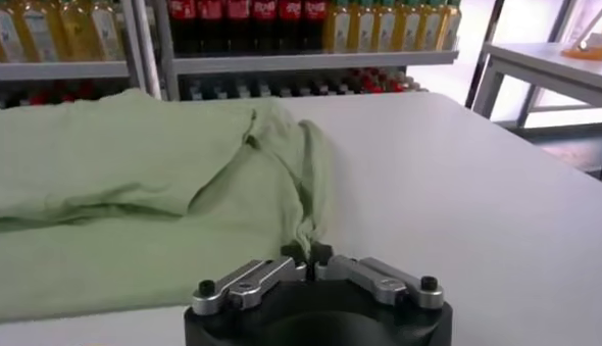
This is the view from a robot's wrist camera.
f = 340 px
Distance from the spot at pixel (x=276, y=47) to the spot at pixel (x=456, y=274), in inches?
Around 34.5 inches.
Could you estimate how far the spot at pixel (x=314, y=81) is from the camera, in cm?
Looks like 124.5 centimetres.
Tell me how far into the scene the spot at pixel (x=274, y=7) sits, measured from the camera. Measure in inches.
Close to 35.8 inches.
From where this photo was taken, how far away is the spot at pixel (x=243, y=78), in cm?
The camera is 117.5 centimetres from the spot at pixel (x=243, y=78).
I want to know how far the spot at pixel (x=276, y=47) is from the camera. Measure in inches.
That's 38.2 inches.
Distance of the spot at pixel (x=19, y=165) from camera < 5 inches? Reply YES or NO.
NO
